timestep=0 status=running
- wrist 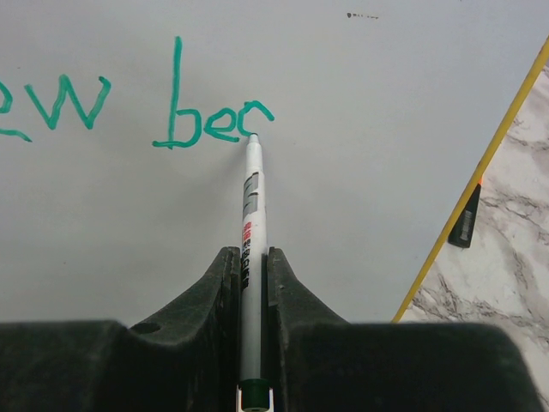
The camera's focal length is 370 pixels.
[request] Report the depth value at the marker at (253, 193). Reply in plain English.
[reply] The marker at (253, 193) appears at a camera distance of 16.3 cm.
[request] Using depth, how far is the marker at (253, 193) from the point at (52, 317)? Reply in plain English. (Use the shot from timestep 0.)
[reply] The point at (52, 317) lies at a distance from the marker at (253, 193) of about 19.4 cm.
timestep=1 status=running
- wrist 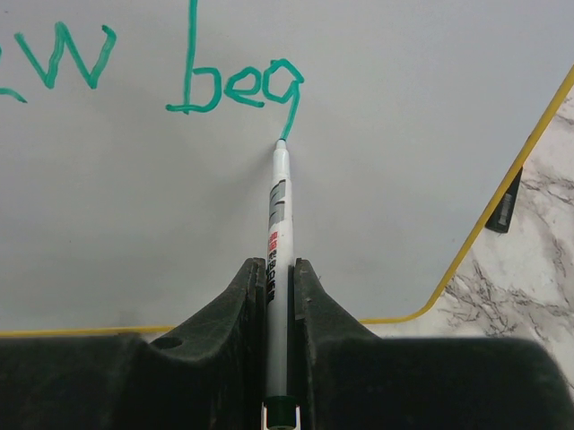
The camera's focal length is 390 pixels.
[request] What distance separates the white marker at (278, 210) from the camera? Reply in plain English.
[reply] The camera is separated from the white marker at (278, 210) by 16.1 cm.
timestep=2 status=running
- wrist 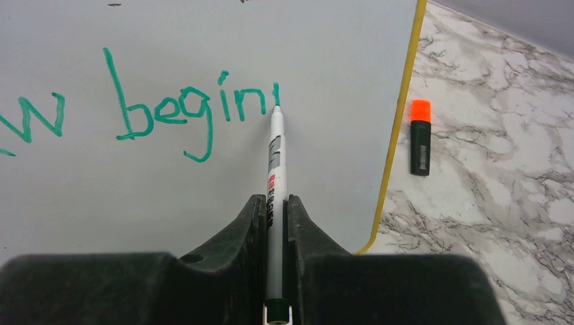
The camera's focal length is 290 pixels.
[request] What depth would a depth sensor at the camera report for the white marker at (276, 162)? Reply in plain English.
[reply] Relative to the camera, the white marker at (276, 162) sits at a depth of 15.8 cm.
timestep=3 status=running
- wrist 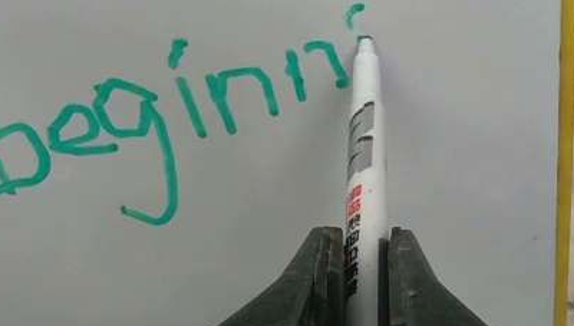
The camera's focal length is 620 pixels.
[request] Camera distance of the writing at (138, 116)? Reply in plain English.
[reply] The distance from the camera to the writing at (138, 116) is 20.0 cm.
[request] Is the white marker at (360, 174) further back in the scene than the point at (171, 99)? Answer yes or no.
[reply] No.
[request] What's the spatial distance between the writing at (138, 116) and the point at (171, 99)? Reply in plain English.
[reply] The 3D distance between the writing at (138, 116) and the point at (171, 99) comes to 1.1 cm.
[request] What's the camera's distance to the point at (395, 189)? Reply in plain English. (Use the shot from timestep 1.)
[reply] The scene depth at the point at (395, 189) is 21.8 cm.
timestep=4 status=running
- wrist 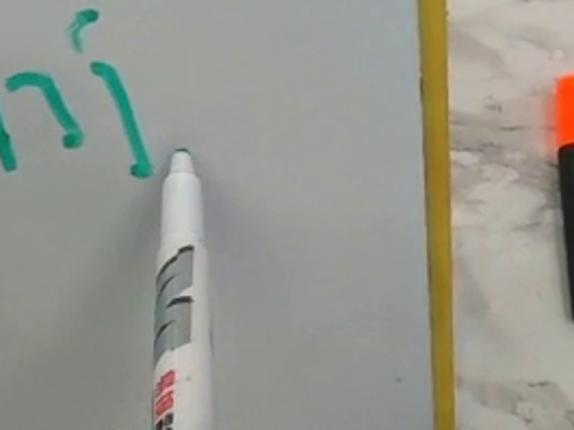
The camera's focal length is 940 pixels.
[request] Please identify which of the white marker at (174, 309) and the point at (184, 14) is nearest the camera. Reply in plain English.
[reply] For the white marker at (174, 309) versus the point at (184, 14), closer to the camera is the white marker at (174, 309).
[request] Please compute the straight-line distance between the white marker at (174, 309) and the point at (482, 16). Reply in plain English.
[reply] The distance of the white marker at (174, 309) from the point at (482, 16) is about 31.1 cm.
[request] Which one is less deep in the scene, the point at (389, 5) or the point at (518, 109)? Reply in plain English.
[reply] From the camera's viewpoint, the closer of the point at (389, 5) and the point at (518, 109) is the point at (389, 5).
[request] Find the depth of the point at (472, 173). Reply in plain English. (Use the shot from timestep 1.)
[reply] The distance from the camera to the point at (472, 173) is 21.6 cm.
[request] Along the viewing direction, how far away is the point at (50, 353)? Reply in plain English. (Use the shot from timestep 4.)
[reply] The distance from the camera to the point at (50, 353) is 21.2 cm.
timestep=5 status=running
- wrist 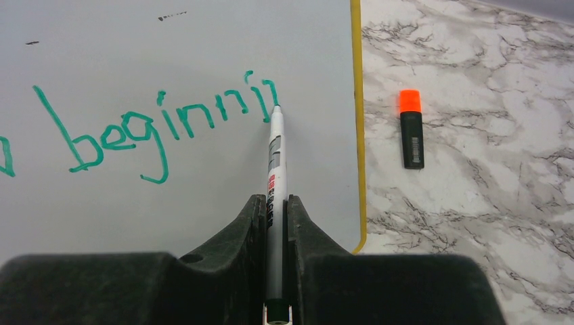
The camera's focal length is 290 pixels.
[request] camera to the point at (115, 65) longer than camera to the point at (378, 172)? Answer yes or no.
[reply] No.
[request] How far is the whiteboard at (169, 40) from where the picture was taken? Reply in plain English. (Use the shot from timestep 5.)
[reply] The whiteboard at (169, 40) sits 15.9 cm from the camera.
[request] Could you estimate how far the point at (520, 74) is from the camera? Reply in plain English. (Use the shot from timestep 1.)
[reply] The range from the camera to the point at (520, 74) is 17.9 cm.
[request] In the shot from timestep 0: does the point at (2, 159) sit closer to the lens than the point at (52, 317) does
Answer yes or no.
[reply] Yes.
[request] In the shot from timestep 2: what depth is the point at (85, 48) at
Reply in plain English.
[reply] The point at (85, 48) has a depth from the camera of 15.1 cm.
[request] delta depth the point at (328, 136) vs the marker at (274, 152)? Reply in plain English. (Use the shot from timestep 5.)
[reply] Subtracting the depth of the marker at (274, 152) from that of the point at (328, 136) gives 5.0 cm.
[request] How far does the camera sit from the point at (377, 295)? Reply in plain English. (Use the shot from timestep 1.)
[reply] The point at (377, 295) is at a depth of 28.6 cm.
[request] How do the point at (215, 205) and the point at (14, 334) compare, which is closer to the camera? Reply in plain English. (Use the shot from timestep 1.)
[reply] Looking at the point at (215, 205) and the point at (14, 334), the camera sits closer to the point at (215, 205).
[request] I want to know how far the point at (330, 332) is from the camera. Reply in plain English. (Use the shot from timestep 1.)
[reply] The distance between the lens and the point at (330, 332) is 7.7 cm.
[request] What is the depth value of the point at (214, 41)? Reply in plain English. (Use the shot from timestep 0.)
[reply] Seen from the camera, the point at (214, 41) lies at a depth of 16.2 cm.
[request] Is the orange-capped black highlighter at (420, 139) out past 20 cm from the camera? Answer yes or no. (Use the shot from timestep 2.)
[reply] Yes.
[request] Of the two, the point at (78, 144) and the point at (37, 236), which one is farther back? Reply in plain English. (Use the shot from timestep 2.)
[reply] Comparing how far the point at (78, 144) and the point at (37, 236) are from the camera, the farther is the point at (37, 236).
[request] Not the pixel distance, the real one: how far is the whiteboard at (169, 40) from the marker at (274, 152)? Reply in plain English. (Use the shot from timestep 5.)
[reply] The segment joining the whiteboard at (169, 40) and the marker at (274, 152) has a length of 8.4 cm.
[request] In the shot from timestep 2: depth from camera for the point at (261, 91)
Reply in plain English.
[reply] The photo places the point at (261, 91) at a depth of 18.8 cm.
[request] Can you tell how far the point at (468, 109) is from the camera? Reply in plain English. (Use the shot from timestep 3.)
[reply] The range from the camera to the point at (468, 109) is 20.8 cm.
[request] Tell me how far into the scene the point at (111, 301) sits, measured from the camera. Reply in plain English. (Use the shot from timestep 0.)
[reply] Looking through the camera, the point at (111, 301) is about 25.5 cm away.
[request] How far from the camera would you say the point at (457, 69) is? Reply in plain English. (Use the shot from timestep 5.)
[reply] The depth of the point at (457, 69) is 41.8 cm.
